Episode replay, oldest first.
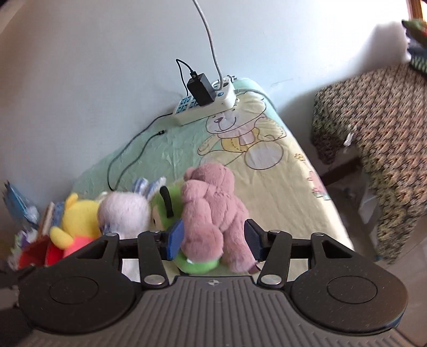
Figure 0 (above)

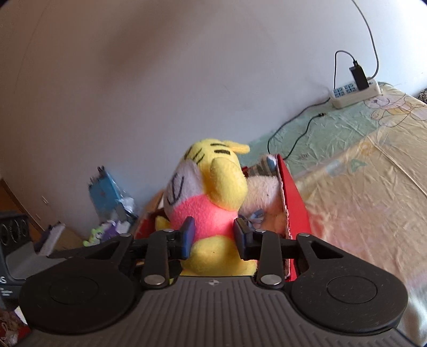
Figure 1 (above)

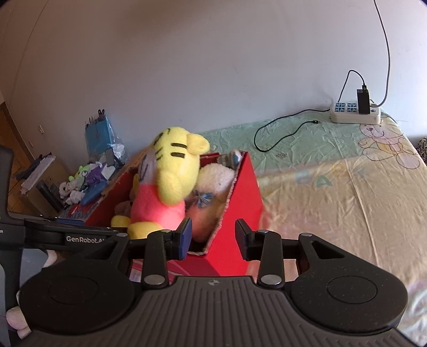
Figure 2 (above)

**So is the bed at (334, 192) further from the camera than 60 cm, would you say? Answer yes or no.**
No

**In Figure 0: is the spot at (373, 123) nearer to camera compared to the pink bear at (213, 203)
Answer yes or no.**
No

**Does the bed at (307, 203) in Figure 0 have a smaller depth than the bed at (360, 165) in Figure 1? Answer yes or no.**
Yes

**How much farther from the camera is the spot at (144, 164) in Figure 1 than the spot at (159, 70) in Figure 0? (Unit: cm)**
35.6

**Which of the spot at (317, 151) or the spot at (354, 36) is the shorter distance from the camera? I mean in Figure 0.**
spot at (354, 36)

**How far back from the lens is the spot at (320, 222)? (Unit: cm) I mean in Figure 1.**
27.8

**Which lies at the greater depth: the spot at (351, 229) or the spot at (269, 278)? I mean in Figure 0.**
spot at (351, 229)

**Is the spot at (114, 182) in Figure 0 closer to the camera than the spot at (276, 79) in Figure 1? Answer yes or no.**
Yes

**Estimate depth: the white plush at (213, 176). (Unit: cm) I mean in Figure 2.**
27.0

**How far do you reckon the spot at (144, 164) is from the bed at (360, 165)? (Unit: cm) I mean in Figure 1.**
79.8

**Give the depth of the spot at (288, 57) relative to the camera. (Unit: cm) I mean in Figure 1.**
52.9

